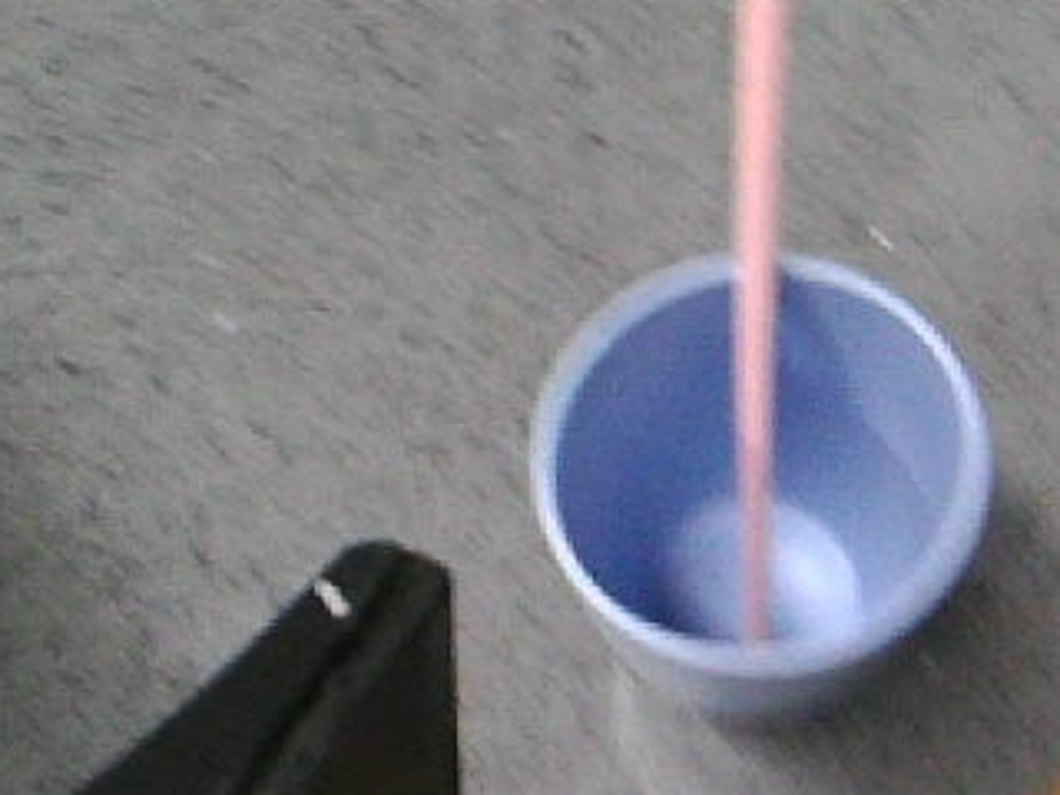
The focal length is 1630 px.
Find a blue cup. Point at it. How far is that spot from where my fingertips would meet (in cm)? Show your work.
Where the fingertips would meet: pixel (786, 651), depth: about 11.7 cm
Blue cup: pixel (882, 438), depth: about 33.0 cm
Ahead = object depth - fingertip depth = 33.0 - 11.7 = 21.3 cm
Right of the fingertips: about 2.5 cm
Down from the fingertips: about 1.6 cm
Distance = sqrt(ahead^2 + right^2 + down^2) = sqrt(21.3^2 + 2.5^2 + 1.6^2) = 21.5 cm
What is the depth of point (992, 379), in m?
0.408
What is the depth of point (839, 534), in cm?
37.4
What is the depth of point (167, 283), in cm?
41.6
